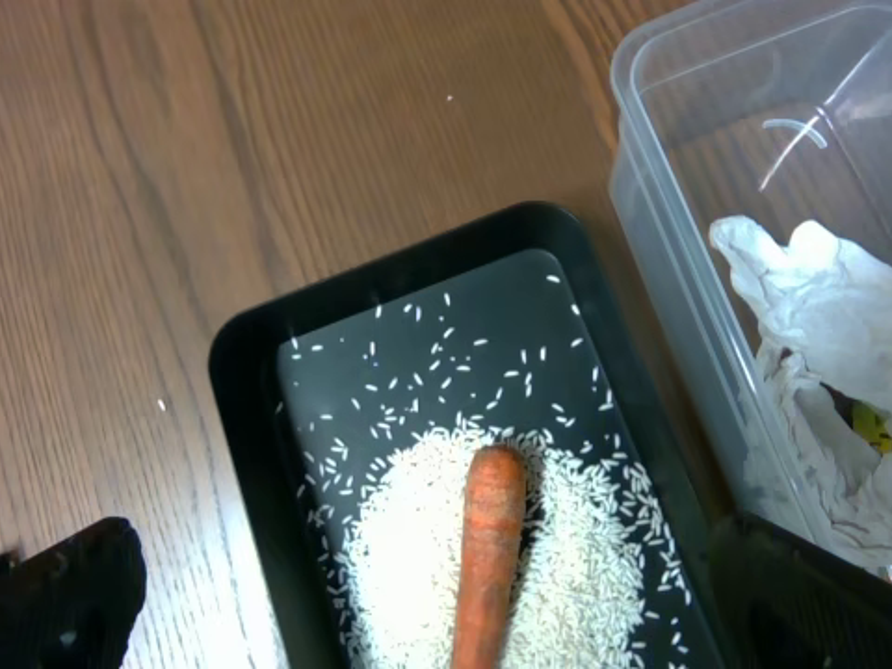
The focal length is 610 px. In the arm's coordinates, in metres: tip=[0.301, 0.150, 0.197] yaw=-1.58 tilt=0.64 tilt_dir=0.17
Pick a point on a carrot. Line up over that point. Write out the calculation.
Carrot: pixel (497, 484)
Going straight down, the gripper lands at: (469, 478)
Offset right in the image ≈ 0.013 m
Offset up in the image ≈ -0.002 m
Image right, in the arm's axes = (cos(yaw), sin(yaw)) = (cos(-1.58), sin(-1.58)) = (-0.009, -1.000)
Image up, in the arm's axes = (-sin(yaw), cos(yaw)) = (1.000, -0.009)
Move = offset right * image right + offset up * image up = 0.013 * (-0.009, -1.000) + (-0.002) * (1.000, -0.009) = (-0.002, -0.013) m
Goal = tip + move = (0.301, 0.150) + (-0.002, -0.013) = (0.299, 0.137) m
Distance to move = sqrt((-0.002)^2 + (-0.013)^2) = 0.013 m
Lined up before the move (within 0.02 m)? 0.013 < 0.02, so yes
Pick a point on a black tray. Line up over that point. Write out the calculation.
Black tray: pixel (287, 383)
Going straight down, the gripper lands at: (469, 478)
Offset right in the image ≈ -0.096 m
Offset up in the image ≈ 0.045 m
Image right, in the arm's axes = (cos(yaw), sin(yaw)) = (cos(-1.58), sin(-1.58)) = (-0.009, -1.000)
Image up, in the arm's axes = (-sin(yaw), cos(yaw)) = (1.000, -0.009)
Move = offset right * image right + offset up * image up = -0.096 * (-0.009, -1.000) + 0.045 * (1.000, -0.009) = (0.046, 0.096) m
Goal = tip + move = (0.301, 0.150) + (0.046, 0.096) = (0.347, 0.246) m
Distance to move = sqrt(0.046^2 + 0.096^2) = 0.106 m
Lined up before the move (within 0.02 m)? 0.106 >= 0.02, so no
